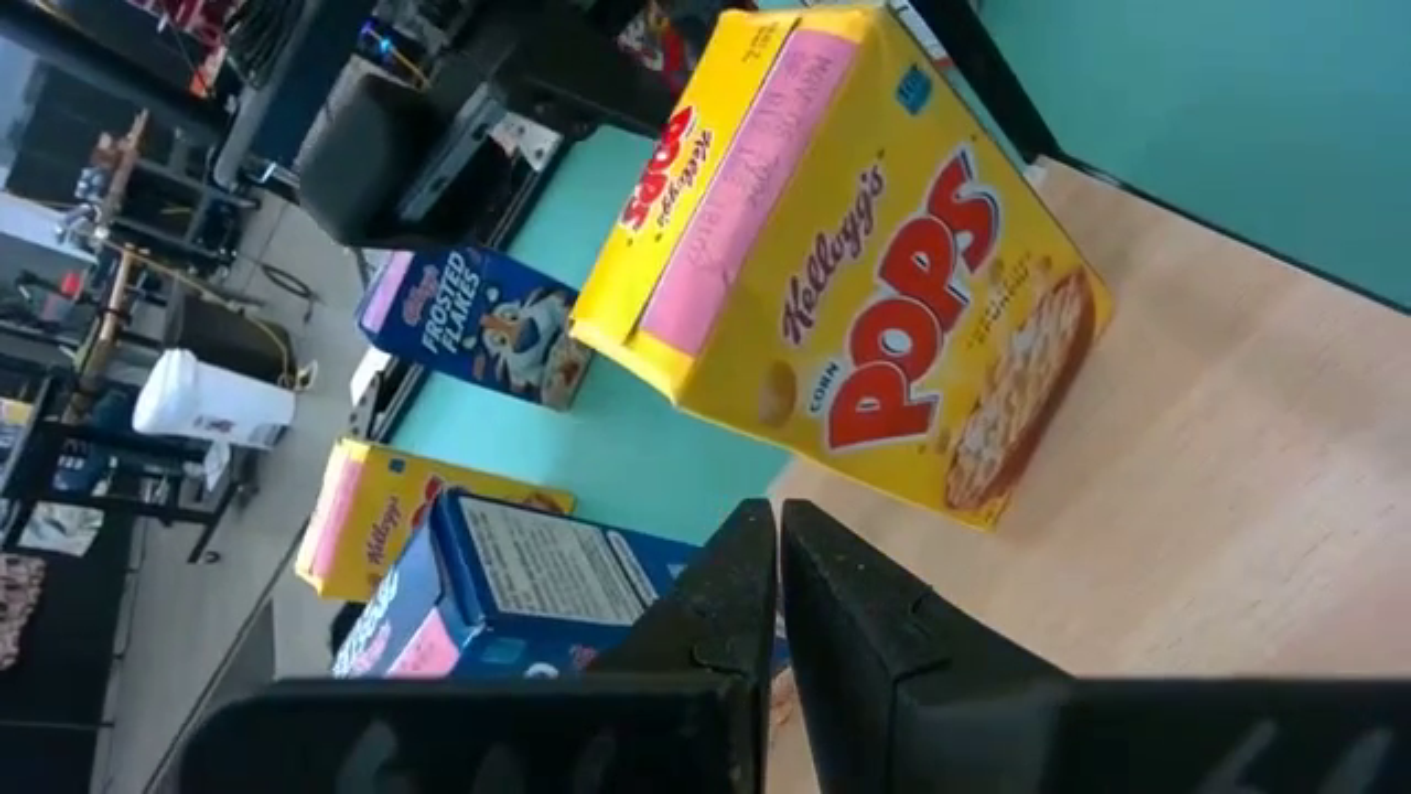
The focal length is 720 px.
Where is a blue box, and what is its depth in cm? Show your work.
Pixel: (464, 309)
Edge pixels: (373, 281), (591, 353)
Apparent size = √((591 - 373)² + (353 - 281)²) = 230 px
True size ≈ 12.4 cm
Depth = focal length × true size / apparent size = 720 × 12.4 / 230 = 38.8 cm
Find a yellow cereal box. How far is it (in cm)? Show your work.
Pixel: (845, 290)
Edge pixels: (774, 442), (952, 95)
Apparent size = √((952 - 774)² + (442 - 95)²) = 390 px
True size ≈ 6.7 cm
Depth = focal length × true size / apparent size = 720 × 6.7 / 390 = 12.4 cm
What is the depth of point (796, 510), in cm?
9.9
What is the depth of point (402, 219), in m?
0.19
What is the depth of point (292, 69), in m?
0.80
